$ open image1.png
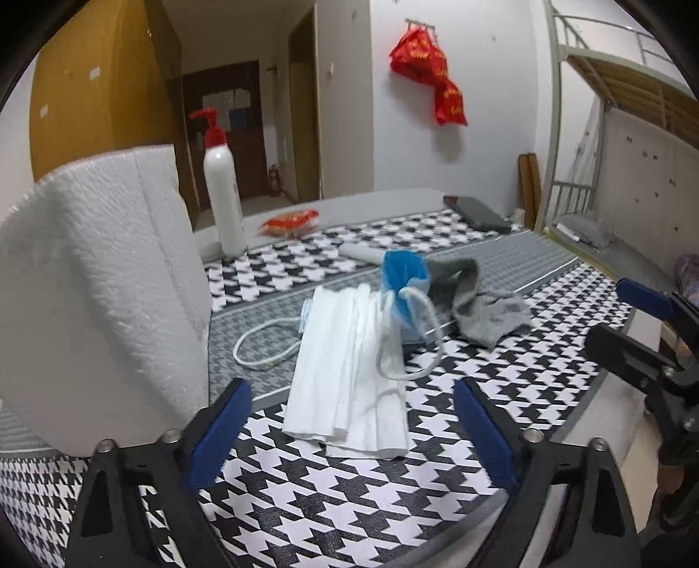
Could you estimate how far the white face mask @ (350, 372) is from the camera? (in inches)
6.4
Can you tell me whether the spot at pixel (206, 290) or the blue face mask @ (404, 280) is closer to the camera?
blue face mask @ (404, 280)
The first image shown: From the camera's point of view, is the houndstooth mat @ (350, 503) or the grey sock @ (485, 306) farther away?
grey sock
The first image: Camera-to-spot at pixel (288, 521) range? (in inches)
4.0
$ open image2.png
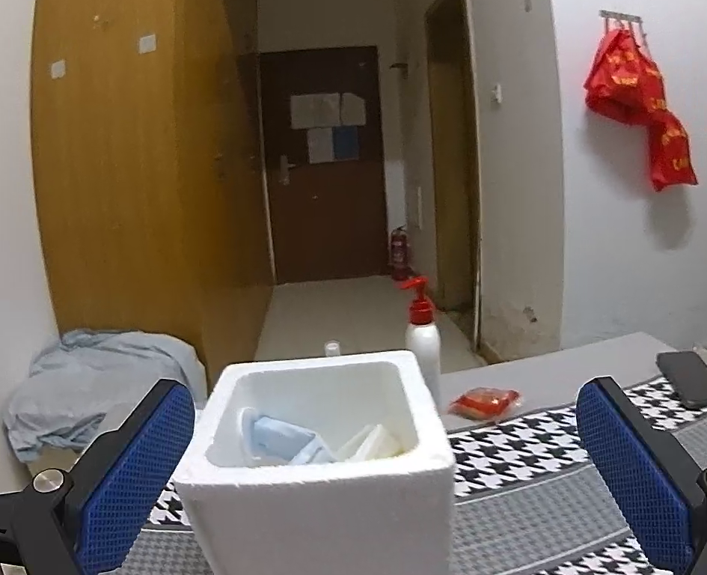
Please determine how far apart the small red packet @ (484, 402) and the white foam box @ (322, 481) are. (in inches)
14.7
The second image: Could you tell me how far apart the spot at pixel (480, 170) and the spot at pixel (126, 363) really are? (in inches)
70.5
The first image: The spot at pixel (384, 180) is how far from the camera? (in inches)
52.5
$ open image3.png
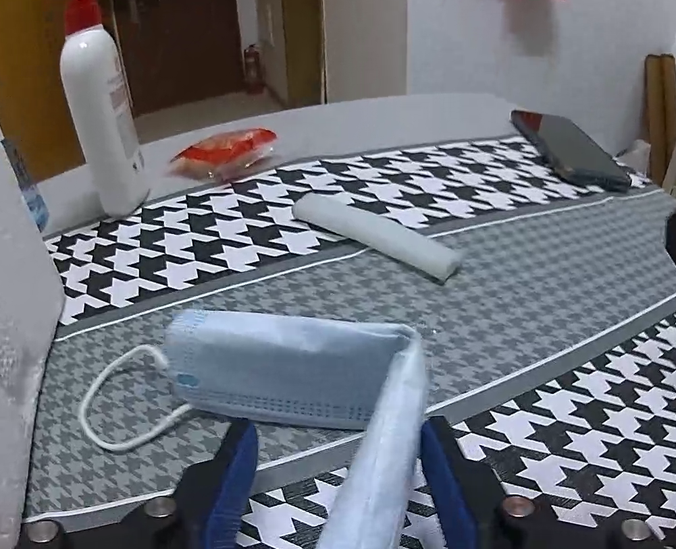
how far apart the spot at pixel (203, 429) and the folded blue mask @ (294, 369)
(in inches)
2.0
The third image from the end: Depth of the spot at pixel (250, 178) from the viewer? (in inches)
129.6
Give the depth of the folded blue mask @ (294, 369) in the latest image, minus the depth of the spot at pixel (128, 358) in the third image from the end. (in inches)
2.0
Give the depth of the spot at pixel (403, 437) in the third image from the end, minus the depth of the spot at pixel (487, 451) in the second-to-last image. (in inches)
-14.8
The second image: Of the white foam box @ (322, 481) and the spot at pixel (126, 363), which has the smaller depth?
white foam box @ (322, 481)
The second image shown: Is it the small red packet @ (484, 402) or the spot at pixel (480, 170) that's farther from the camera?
spot at pixel (480, 170)
